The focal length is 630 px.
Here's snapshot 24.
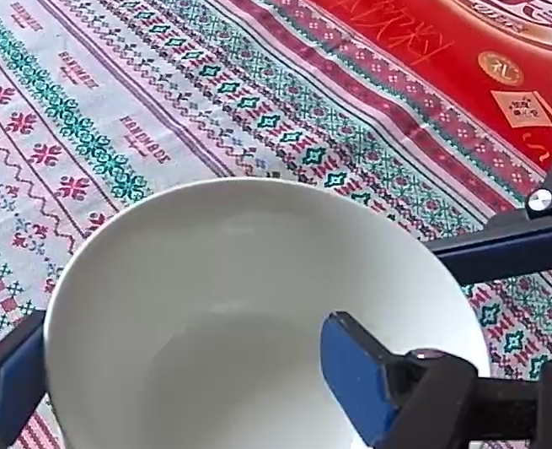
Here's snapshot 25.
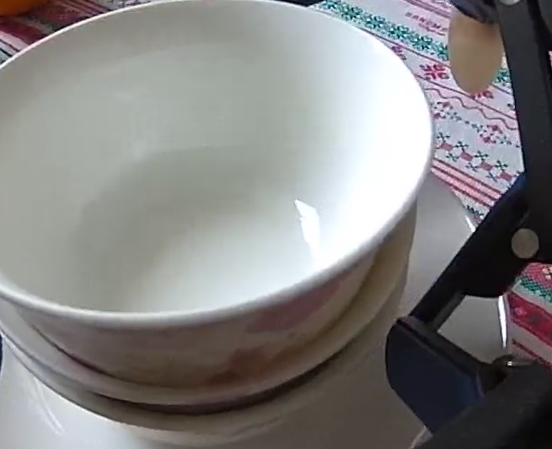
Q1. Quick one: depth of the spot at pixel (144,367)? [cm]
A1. around 10.5 cm

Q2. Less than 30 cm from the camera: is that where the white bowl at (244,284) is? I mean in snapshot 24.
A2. yes

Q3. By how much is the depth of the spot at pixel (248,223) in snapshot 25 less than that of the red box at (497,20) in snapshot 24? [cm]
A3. 34.1 cm

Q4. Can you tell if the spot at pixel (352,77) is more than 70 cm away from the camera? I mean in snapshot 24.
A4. no

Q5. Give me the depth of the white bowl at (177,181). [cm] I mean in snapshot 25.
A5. around 16.9 cm

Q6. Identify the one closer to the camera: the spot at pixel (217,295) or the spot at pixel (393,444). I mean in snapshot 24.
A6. the spot at pixel (393,444)

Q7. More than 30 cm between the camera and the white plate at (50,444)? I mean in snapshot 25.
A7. no

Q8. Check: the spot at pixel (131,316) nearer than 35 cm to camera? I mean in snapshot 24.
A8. yes

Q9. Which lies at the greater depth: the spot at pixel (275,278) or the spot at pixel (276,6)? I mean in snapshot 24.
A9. the spot at pixel (276,6)

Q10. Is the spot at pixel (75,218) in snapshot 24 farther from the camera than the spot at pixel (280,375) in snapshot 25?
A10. yes

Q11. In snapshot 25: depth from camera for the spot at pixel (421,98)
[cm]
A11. around 12.8 cm

